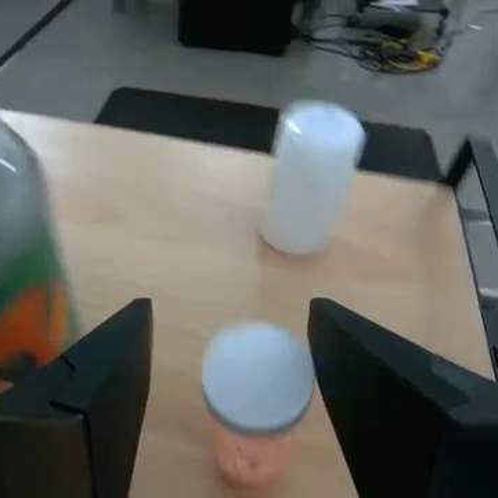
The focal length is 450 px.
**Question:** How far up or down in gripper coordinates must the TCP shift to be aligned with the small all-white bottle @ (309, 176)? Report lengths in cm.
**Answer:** Shift 2.0 centimeters up.

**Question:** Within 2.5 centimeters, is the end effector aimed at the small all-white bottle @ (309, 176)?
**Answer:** No.

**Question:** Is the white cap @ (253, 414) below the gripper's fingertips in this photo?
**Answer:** Yes.

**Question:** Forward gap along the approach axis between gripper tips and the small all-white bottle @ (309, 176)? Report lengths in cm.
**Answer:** Estimated 8.0 centimeters.

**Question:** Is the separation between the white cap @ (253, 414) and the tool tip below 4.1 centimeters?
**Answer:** Yes.

